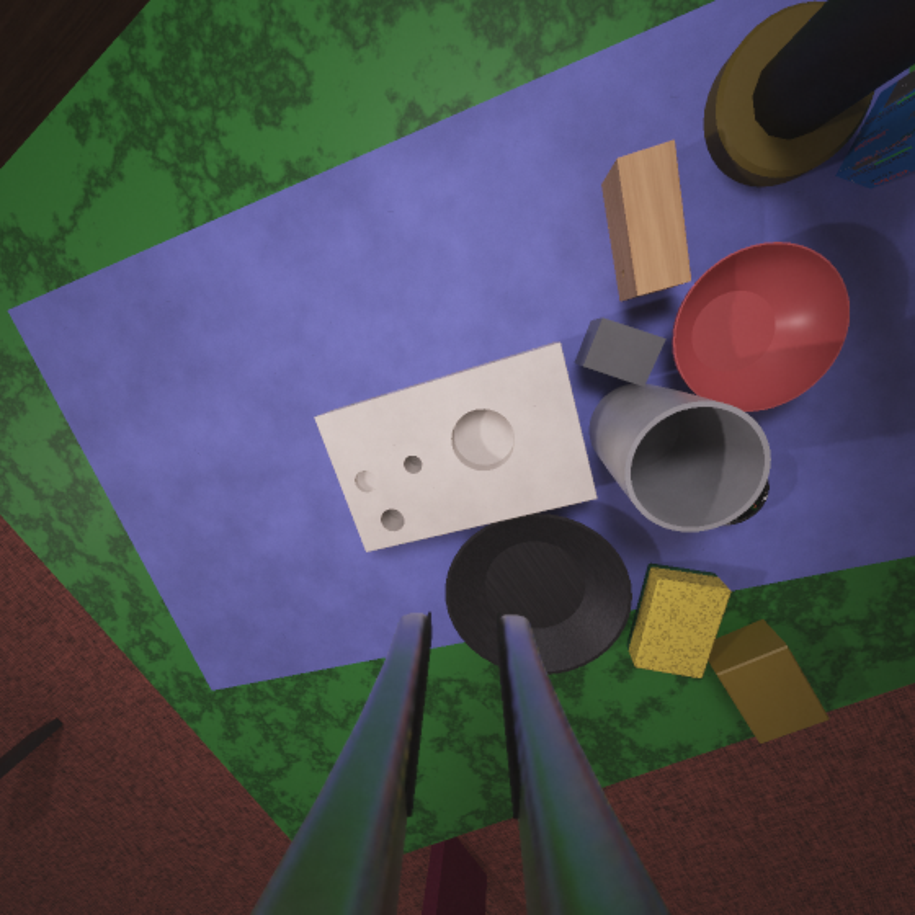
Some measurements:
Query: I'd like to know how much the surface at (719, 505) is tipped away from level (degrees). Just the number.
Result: 90
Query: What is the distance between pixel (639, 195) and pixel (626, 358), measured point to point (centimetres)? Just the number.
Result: 9.8
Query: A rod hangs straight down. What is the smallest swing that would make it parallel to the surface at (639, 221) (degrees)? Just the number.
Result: 90
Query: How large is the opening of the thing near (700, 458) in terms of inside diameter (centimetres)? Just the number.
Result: 6.8
